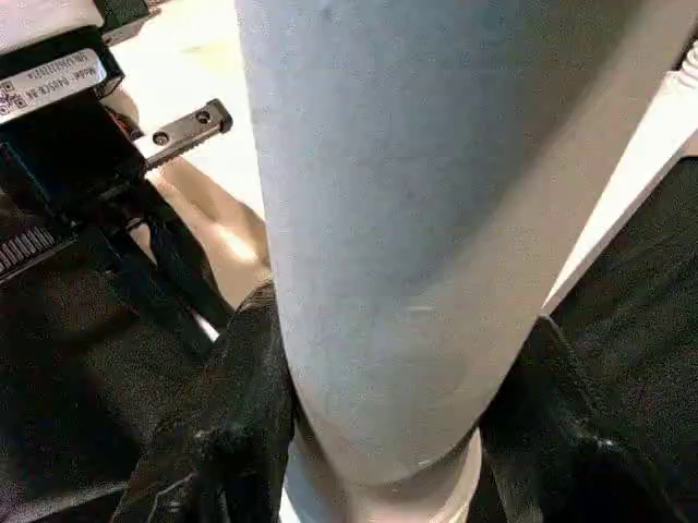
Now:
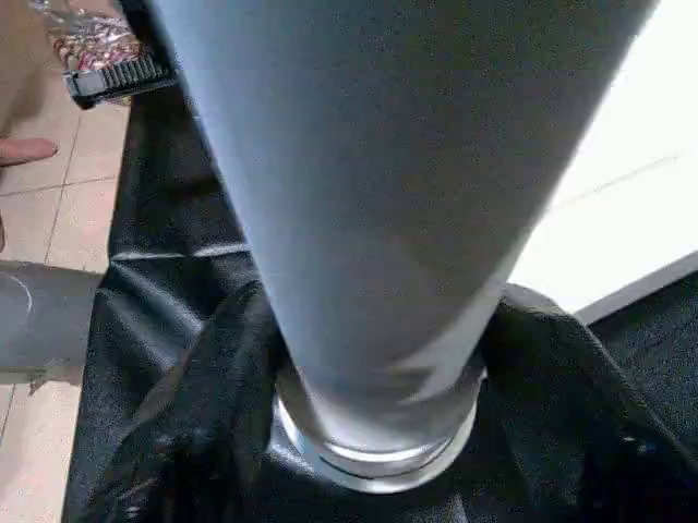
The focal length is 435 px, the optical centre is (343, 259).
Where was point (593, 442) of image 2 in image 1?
on the gripper
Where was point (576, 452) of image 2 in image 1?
on the gripper
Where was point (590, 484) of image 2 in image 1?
on the gripper
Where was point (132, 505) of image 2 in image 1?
on the gripper
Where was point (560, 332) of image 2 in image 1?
on the gripper
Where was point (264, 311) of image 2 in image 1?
on the gripper
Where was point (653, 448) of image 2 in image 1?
on the gripper
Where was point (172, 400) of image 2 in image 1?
on the gripper
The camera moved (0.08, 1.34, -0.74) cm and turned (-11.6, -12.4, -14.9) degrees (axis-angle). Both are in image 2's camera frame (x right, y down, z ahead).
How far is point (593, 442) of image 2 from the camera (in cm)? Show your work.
Same point in image 1: it moves with the camera, so can't triangulate
Depth ≈ 6.2 cm
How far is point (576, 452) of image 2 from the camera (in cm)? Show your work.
Same point in image 1: it moves with the camera, so can't triangulate
Depth ≈ 6.5 cm
